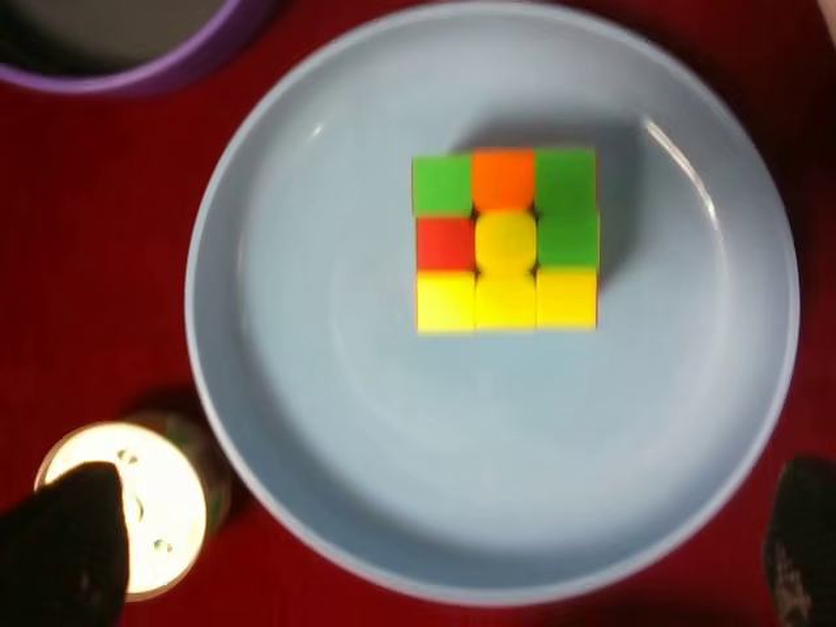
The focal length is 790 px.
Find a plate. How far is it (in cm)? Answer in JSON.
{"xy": [379, 443], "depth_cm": 31.3}
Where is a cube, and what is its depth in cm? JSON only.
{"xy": [507, 239], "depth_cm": 24.8}
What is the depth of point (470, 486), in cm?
31.4
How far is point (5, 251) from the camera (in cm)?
32.7
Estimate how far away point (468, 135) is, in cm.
30.0
